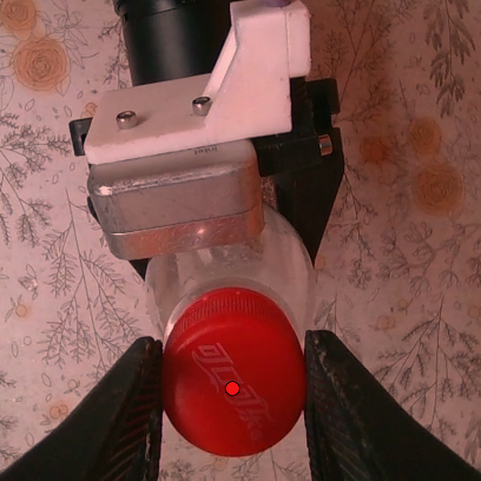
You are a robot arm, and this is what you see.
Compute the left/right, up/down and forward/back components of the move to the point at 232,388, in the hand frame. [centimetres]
Right 0.0 centimetres, then down 0.0 centimetres, then back 0.8 centimetres
